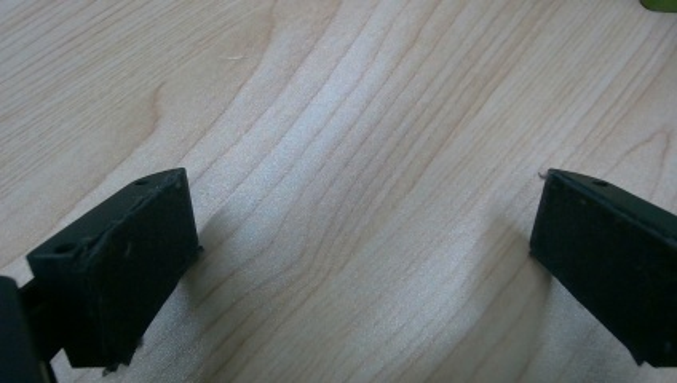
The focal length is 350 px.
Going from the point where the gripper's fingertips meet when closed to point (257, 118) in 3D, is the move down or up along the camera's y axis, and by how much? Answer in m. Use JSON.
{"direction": "up", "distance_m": 0.031}

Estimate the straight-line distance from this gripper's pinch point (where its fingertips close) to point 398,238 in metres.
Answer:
0.022

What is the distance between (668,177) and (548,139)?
0.044 m

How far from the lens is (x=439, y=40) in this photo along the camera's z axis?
14.7 cm

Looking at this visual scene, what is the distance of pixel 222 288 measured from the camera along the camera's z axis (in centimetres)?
12.1

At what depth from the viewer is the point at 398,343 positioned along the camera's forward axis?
11.5 centimetres

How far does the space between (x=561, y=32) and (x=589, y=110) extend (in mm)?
38

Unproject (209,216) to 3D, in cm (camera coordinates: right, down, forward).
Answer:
(-4.7, 0.9, 12.8)

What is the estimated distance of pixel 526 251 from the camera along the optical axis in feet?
0.400

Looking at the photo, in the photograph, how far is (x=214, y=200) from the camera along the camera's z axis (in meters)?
0.129

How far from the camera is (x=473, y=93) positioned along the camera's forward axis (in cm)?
14.0

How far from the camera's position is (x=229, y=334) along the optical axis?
0.384 feet

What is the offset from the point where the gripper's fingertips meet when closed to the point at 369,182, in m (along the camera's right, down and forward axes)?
(0.002, -0.005, 0.018)

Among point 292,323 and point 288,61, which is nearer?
point 292,323

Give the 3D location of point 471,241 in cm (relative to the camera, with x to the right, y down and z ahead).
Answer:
(4.7, 1.8, 12.3)

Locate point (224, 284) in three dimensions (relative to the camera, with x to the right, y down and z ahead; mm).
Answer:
(-40, 33, 121)

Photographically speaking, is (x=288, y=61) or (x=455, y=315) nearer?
(x=455, y=315)

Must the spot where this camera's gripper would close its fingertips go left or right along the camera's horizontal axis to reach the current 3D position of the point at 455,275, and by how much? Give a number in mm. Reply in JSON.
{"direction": "right", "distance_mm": 31}

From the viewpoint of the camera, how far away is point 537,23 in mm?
150

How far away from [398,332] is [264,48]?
124 mm

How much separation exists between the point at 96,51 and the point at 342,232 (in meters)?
0.132

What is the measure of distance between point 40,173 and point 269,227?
0.093m

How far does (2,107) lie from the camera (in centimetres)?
14.1

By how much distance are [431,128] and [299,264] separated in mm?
72
